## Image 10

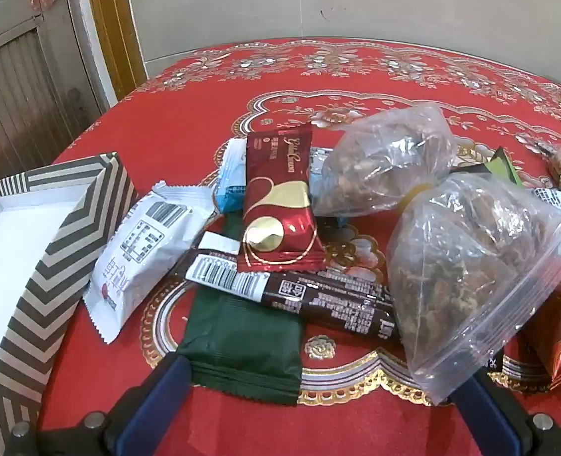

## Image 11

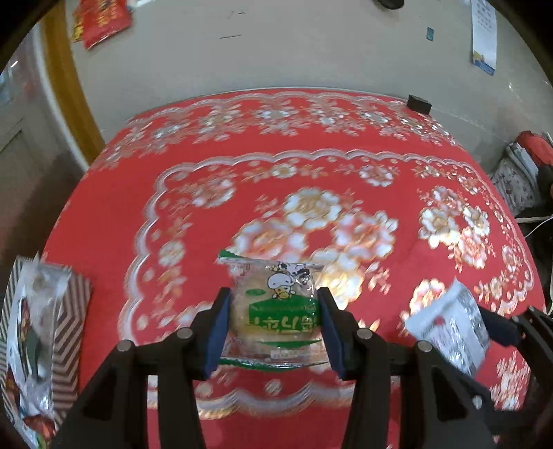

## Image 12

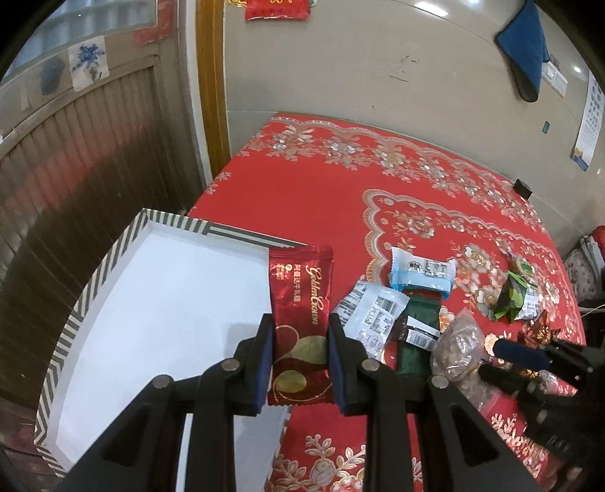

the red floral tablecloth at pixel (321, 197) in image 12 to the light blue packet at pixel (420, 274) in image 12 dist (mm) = 170
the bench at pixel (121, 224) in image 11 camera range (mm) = 207
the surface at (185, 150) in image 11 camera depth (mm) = 282
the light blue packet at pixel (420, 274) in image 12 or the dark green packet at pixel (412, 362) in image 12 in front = dark green packet
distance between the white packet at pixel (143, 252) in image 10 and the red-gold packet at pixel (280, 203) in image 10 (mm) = 66
